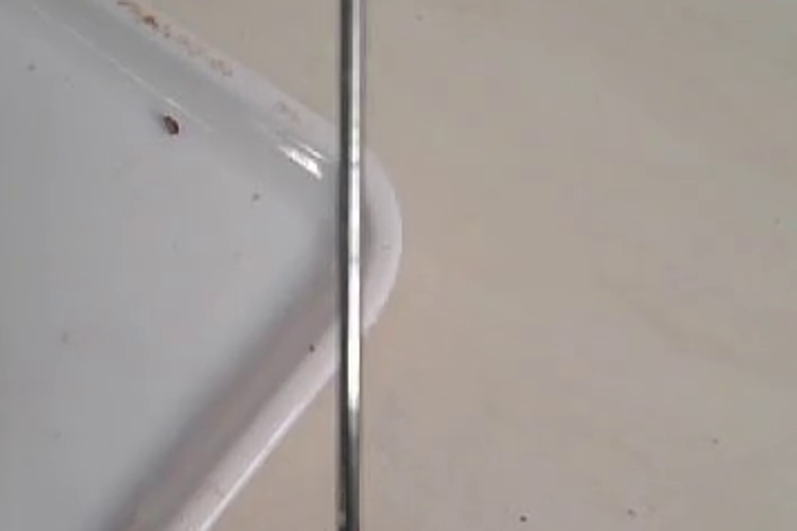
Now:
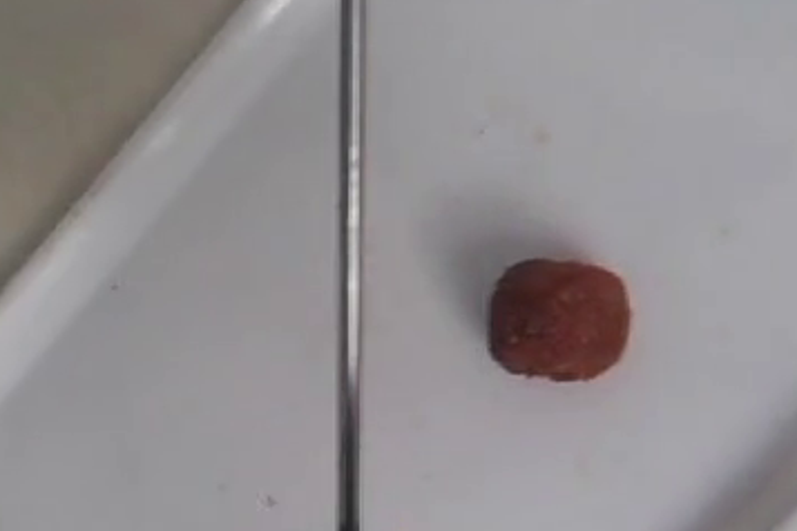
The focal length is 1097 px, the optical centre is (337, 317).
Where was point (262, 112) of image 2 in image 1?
out of view
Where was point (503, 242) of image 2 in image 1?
out of view
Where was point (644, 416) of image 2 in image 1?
out of view
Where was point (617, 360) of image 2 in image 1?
out of view
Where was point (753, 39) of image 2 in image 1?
[93, 159]
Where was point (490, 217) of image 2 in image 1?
out of view
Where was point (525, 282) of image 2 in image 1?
out of view
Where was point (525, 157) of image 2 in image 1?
out of view
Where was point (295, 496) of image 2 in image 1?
out of view
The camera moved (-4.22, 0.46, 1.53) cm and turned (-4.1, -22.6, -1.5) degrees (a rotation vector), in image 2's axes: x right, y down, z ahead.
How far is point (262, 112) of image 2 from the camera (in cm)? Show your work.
In image 1: out of view, so can't triangulate
Estimated depth ≈ 29.1 cm
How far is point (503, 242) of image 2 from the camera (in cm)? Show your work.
In image 1: out of view, so can't triangulate
Estimated depth ≈ 24.8 cm
